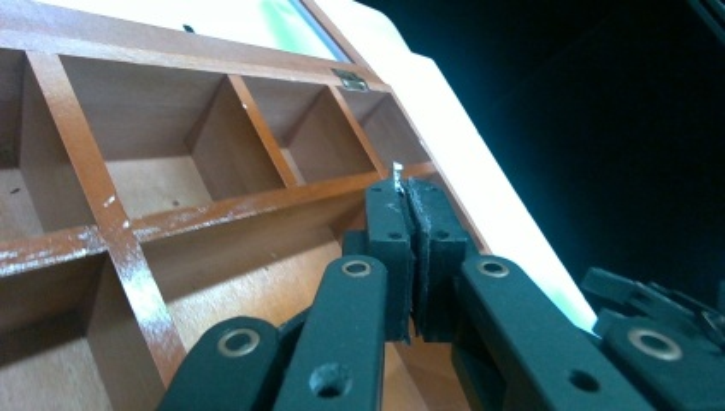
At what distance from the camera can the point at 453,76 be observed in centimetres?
118.2

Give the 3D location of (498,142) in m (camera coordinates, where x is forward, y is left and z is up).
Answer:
(1.133, -0.415, 0.192)

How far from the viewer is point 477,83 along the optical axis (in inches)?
44.89

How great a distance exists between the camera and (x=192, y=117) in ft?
0.547

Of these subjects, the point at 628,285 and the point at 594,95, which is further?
the point at 594,95

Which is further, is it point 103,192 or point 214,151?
point 214,151

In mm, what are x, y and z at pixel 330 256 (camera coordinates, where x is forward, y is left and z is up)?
(211, 18, -28)

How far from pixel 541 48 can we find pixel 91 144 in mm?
1152

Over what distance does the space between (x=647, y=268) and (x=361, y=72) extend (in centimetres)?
106.7

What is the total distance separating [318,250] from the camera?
20.8cm

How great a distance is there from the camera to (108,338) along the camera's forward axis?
0.106 metres

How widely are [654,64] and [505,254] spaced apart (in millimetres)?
852

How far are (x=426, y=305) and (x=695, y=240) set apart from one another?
114.4 centimetres

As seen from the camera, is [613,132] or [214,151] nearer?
[214,151]

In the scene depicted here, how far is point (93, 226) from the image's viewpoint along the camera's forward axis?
0.093 meters

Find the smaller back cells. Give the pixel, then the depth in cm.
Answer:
(137, 163), 16.3 cm

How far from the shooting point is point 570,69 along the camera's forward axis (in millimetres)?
984

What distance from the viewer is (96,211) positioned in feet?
0.314
